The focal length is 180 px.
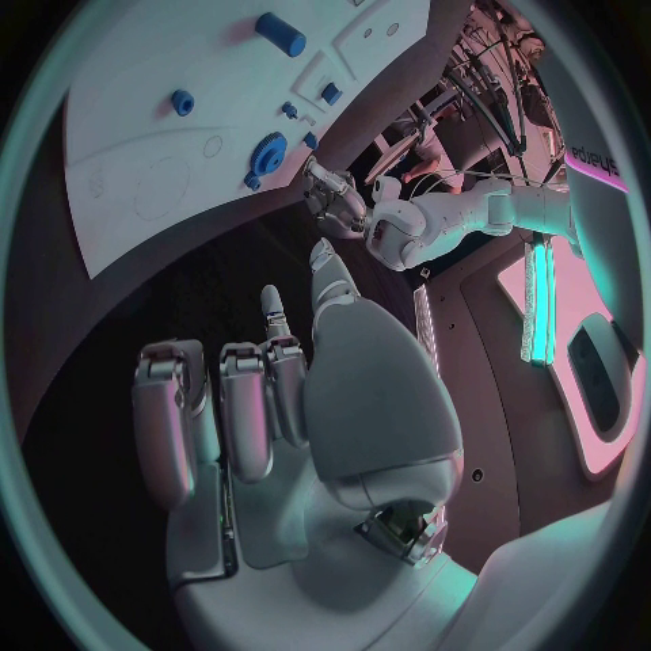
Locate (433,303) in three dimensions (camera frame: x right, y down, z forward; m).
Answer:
(1.397, -0.216, 2.005)

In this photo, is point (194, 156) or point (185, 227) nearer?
point (194, 156)

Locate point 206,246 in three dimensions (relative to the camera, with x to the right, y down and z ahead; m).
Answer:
(-0.209, -0.116, 0.286)

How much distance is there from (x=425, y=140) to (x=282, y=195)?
1.42m

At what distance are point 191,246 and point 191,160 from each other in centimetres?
15.4

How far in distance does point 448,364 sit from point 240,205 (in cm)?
175.5

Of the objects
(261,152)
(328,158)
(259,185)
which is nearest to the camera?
(261,152)

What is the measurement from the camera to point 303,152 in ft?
0.97

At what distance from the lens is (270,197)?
36.9cm

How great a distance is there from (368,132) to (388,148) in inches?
46.73

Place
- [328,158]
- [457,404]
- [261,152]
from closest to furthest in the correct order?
[261,152] < [328,158] < [457,404]

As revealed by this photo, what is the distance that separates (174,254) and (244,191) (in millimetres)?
139

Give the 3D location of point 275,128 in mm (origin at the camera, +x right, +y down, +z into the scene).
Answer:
(-59, -211, 186)

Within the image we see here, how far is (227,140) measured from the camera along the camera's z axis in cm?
14.4

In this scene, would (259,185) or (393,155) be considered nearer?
(259,185)

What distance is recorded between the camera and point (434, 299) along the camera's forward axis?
2.03m

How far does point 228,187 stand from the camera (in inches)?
8.42

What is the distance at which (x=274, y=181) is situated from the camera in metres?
0.31

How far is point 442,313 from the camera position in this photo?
5.844 feet

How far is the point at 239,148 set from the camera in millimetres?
169

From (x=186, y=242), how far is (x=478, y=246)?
315.0 centimetres

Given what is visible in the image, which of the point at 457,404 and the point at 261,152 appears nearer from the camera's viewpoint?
the point at 261,152

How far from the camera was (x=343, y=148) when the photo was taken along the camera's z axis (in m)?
0.43
